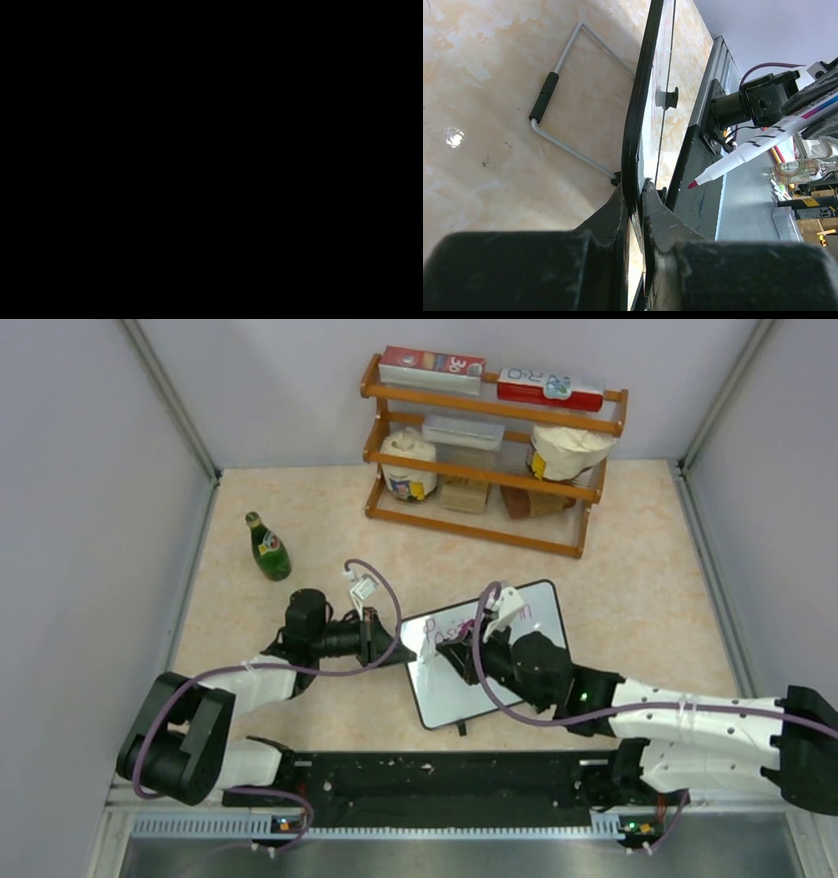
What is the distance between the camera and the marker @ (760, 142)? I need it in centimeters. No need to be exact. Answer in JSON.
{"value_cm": 14}
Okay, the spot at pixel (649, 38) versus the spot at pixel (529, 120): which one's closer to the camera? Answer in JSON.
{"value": "spot at pixel (649, 38)"}
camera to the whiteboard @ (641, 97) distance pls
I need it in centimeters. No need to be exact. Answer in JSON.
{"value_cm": 9}
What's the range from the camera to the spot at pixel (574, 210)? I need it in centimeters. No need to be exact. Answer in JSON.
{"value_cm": 23}
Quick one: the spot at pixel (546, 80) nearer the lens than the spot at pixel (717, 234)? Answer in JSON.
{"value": true}
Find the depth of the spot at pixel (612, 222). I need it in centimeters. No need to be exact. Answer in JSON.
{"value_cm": 9}
